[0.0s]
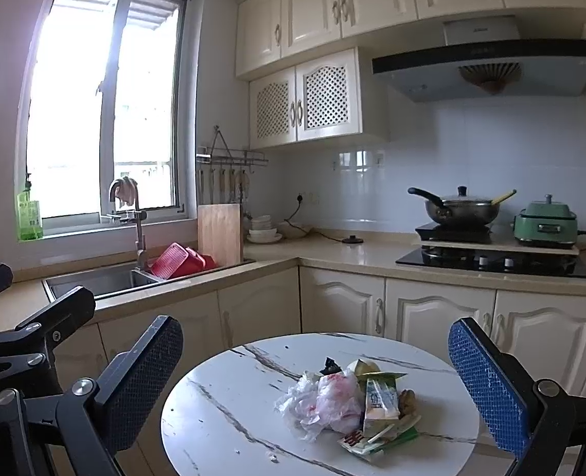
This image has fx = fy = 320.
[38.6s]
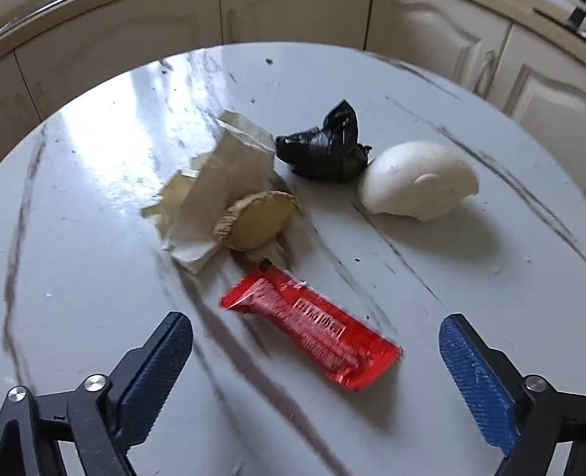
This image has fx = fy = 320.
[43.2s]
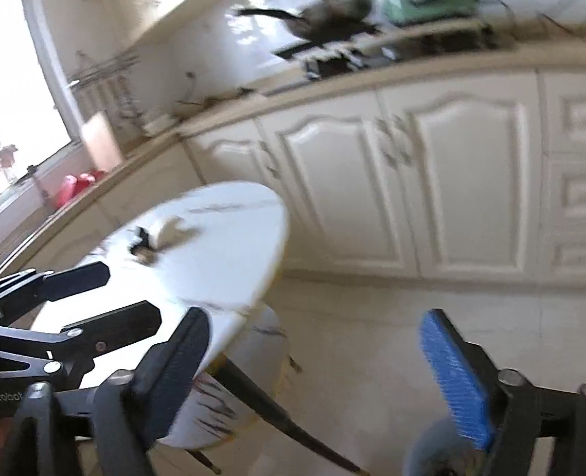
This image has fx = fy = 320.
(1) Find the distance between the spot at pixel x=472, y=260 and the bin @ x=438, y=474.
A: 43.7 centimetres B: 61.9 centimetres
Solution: B
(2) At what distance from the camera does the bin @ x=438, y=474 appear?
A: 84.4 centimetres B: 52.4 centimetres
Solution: B
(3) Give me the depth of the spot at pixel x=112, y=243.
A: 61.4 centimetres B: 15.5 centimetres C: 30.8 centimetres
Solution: A
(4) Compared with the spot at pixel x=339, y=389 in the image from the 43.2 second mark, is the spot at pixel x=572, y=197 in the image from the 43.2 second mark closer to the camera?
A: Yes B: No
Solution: A
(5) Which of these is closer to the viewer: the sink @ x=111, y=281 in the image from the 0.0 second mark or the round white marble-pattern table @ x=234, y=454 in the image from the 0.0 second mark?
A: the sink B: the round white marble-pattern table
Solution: B
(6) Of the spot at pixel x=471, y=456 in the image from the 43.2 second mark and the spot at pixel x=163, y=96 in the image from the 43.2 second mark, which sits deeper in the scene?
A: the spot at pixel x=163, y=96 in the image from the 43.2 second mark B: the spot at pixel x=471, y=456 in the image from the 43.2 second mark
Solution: A
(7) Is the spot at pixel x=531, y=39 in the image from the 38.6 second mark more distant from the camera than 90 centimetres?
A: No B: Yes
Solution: A
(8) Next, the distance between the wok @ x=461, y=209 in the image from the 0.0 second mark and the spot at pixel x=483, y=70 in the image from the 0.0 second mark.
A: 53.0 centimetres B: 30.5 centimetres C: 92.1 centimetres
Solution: A
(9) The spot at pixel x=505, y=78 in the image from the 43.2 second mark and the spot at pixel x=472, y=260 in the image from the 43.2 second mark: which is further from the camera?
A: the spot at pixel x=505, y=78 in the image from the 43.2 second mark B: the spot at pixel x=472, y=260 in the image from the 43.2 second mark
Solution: B
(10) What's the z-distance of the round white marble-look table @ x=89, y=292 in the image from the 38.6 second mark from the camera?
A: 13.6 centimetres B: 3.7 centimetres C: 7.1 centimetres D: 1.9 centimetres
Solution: A
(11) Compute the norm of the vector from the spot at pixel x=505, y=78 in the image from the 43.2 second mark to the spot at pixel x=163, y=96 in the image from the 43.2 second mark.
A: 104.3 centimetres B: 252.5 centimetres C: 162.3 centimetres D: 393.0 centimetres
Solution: C
